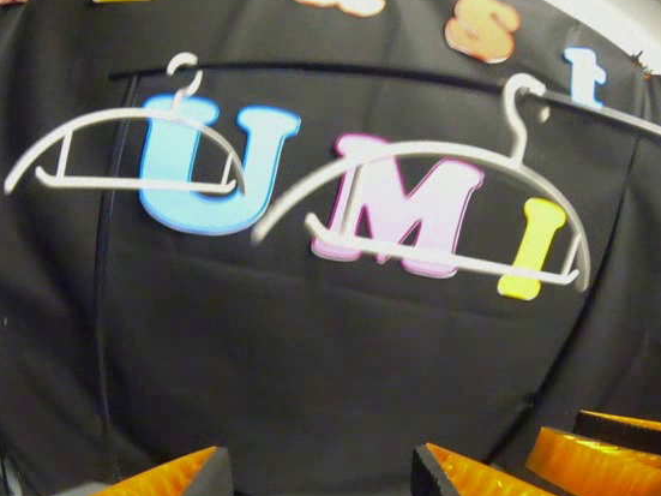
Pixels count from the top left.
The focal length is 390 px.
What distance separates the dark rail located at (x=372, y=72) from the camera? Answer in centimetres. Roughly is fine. The camera is 32 cm from the dark rail located at (x=372, y=72).
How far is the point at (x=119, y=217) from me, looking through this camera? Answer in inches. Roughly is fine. Depth: 27 in.
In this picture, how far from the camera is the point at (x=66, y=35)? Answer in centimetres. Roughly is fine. It's roughly 59 cm from the lens.
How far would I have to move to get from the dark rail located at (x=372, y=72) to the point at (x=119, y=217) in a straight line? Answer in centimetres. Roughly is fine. That's roughly 61 cm.
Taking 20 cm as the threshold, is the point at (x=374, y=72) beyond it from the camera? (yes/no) Yes
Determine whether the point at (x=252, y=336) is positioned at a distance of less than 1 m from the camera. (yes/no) Yes
